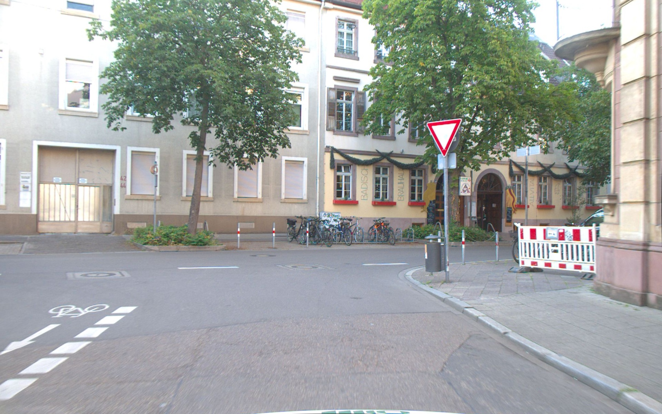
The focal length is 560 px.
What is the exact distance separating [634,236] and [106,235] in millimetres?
22081

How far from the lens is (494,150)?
30580mm

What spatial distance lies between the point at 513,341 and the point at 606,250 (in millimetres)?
3648

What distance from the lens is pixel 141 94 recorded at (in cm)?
1939

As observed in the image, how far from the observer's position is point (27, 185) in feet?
77.1

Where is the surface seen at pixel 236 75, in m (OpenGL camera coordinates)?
(-3.48, 4.27, -19.42)

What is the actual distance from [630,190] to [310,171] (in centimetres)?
2165

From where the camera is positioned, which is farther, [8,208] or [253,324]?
[8,208]

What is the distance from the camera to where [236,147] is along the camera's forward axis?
2330 cm

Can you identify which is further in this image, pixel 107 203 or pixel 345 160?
pixel 345 160

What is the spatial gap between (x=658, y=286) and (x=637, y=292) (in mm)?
354

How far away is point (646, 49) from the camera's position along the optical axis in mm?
8474

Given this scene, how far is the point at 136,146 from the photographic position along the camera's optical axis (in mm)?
25483

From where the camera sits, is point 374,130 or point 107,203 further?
point 374,130

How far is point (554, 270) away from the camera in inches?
537

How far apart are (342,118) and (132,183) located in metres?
11.8

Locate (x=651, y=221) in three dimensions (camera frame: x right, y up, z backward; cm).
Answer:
(478, -26, -844)

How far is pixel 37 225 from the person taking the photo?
23911 mm

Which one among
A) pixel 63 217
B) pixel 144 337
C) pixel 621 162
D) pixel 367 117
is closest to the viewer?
pixel 144 337

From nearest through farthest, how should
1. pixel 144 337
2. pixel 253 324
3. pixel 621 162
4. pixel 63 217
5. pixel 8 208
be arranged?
pixel 144 337 < pixel 253 324 < pixel 621 162 < pixel 8 208 < pixel 63 217

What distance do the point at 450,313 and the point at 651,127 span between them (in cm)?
406

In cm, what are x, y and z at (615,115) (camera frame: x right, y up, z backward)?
(476, 144, -951)

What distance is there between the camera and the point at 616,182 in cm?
939
